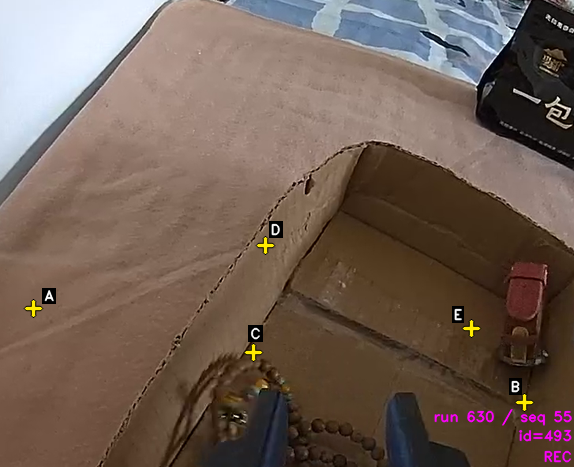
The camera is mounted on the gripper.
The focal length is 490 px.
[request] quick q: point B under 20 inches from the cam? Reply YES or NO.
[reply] YES
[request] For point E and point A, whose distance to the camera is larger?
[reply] Point E
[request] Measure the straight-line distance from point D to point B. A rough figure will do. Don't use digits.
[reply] Seven inches
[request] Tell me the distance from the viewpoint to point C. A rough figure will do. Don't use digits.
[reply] Ten inches
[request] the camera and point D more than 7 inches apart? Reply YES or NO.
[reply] YES
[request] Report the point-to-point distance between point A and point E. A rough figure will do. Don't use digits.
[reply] Ten inches
